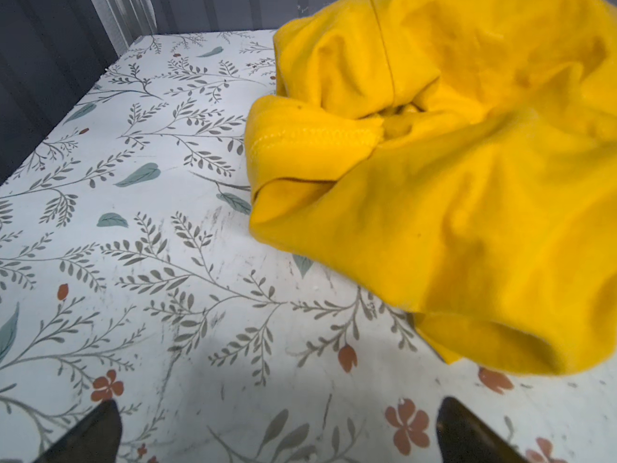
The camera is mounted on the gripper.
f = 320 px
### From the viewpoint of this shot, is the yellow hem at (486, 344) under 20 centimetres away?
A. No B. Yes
B.

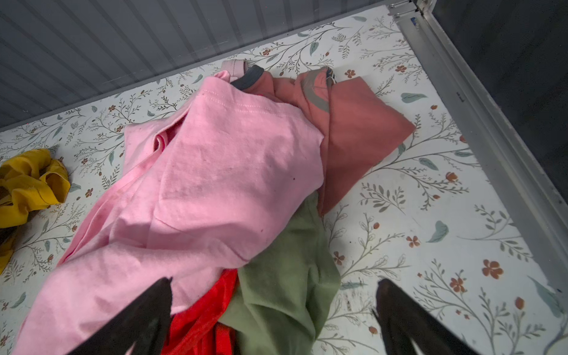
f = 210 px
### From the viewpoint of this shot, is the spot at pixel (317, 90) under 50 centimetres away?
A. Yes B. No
A.

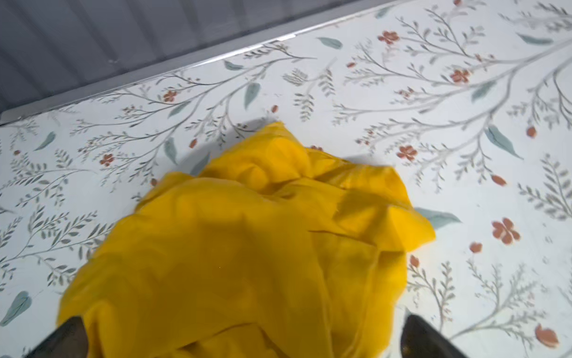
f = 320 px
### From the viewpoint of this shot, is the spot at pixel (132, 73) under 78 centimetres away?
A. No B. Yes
B.

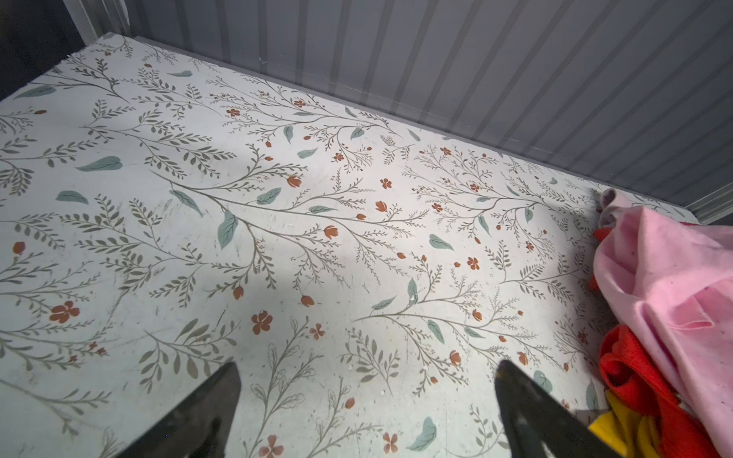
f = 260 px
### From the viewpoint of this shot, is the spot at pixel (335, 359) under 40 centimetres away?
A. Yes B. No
A.

